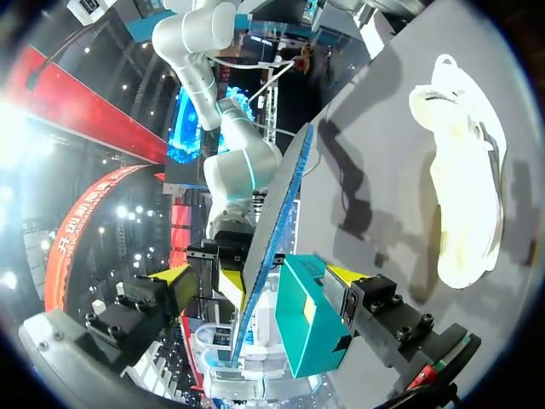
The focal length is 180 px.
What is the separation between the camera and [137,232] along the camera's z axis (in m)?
4.503

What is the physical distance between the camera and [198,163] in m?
2.313

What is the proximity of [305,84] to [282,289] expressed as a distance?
3137 mm

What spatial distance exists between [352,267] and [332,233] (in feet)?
0.526

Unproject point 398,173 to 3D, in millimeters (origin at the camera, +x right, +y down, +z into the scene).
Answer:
(269, -62, 292)

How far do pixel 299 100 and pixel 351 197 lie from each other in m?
2.587

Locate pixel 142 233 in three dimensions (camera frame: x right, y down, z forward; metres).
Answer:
(-3.961, 0.926, 4.723)

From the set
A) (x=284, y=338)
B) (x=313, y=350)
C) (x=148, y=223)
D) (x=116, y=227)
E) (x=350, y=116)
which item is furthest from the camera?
(x=148, y=223)

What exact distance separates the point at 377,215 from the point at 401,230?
0.276ft

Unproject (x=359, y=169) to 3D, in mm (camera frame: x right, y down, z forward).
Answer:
(252, -95, 437)

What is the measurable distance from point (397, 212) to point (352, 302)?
0.318 m

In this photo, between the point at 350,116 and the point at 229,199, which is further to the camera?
the point at 350,116

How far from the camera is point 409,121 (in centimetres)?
24.4

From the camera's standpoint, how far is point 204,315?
17.280ft

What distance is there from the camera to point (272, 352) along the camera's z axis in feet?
11.755

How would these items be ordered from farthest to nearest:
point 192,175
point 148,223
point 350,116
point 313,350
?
point 148,223 → point 192,175 → point 350,116 → point 313,350

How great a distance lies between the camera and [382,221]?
0.337 meters

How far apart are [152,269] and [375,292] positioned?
6.943 m

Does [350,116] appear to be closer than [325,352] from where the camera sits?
No

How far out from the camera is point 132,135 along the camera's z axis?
10.691 feet

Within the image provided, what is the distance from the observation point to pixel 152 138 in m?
4.045

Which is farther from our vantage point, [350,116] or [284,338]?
[284,338]

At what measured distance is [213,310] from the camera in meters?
5.350
